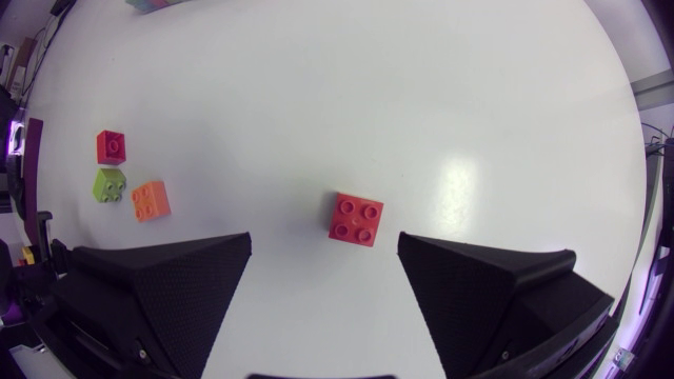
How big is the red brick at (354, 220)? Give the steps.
Physical size ≈ 3.2 cm
Edges: (350, 243), (360, 197)
Size in pixels = sqrt((360 - 350)^2 + (243 - 197)^2) = 47 px
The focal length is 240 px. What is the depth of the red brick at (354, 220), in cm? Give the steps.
Distance = focal length * physical size / size in pixels = 240 * 3.2 / 47 = 16.3 cm
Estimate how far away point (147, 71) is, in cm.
19.3
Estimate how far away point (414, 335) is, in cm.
17.1
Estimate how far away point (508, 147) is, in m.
0.170
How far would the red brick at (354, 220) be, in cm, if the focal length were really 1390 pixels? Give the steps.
Distance = focal length * physical size / size in pixels = 1390 * 3.2 / 47 = 94.6 cm
